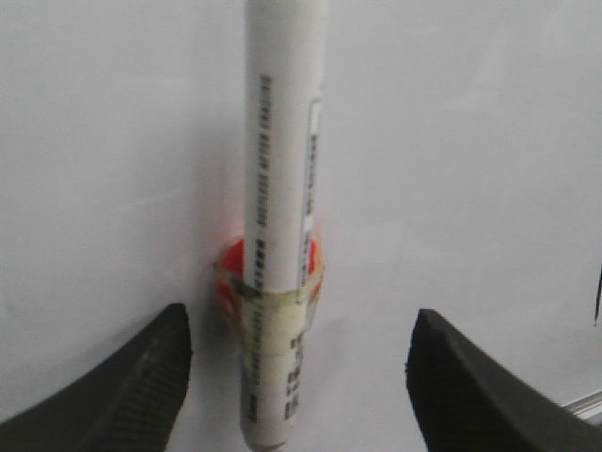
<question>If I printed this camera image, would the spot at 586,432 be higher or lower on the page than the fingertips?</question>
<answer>Lower.</answer>
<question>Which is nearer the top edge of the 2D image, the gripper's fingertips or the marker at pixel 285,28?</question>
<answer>The marker at pixel 285,28.</answer>
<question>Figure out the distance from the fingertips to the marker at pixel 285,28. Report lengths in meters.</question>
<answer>0.073 m.</answer>
